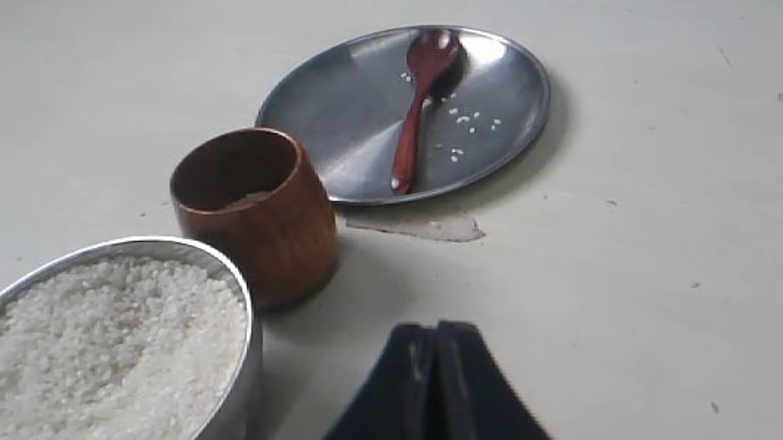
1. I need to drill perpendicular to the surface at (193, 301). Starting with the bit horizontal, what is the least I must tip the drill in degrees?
63 deg.
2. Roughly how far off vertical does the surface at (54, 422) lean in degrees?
75 deg.
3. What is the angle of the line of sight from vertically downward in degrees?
48 deg.
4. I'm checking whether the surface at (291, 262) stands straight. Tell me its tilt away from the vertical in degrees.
1 deg.
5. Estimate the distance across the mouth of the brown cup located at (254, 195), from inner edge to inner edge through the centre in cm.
6 centimetres.
